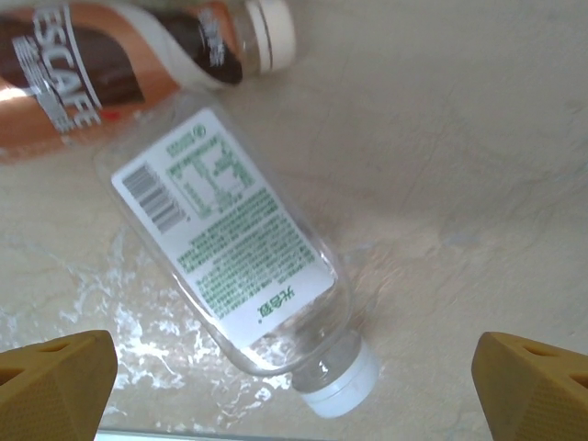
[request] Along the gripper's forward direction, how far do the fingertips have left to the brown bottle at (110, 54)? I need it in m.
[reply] Approx. 0.084 metres.
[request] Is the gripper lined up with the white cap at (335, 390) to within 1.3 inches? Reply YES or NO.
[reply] NO
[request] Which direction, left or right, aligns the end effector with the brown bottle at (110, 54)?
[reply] Should be left.
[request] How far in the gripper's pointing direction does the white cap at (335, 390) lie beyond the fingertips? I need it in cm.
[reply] Around 3.8 centimetres to go.
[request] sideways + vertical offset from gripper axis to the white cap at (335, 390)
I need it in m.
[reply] Shift 0.018 metres right and 0.066 metres down.
